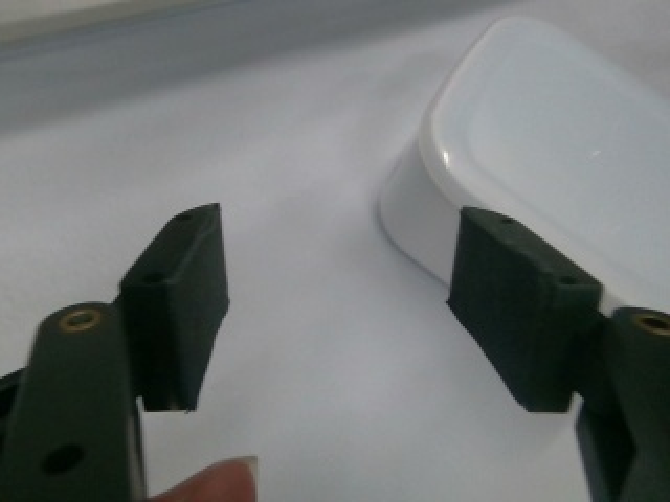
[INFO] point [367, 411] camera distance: 7.0 inches
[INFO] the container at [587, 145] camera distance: 7.0 inches
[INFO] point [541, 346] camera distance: 3.2 inches
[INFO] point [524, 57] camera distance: 7.4 inches
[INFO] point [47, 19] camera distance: 7.6 inches
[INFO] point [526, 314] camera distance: 3.3 inches
